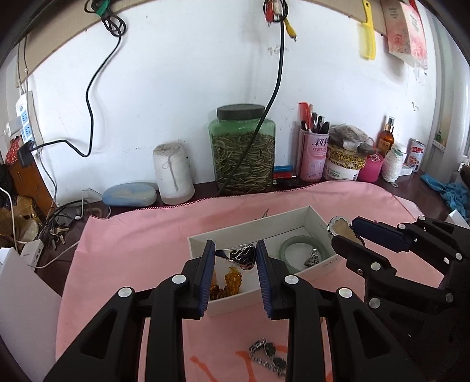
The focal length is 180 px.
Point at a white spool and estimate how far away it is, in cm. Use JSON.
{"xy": [172, 173], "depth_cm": 31.7}
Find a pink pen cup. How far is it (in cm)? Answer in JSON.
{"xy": [312, 153], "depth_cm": 34.4}
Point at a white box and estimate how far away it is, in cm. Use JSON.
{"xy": [231, 233], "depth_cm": 23.9}
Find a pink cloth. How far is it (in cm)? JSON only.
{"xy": [141, 235], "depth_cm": 27.7}
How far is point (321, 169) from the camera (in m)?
0.370
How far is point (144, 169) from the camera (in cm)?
37.1
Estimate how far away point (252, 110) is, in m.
0.258
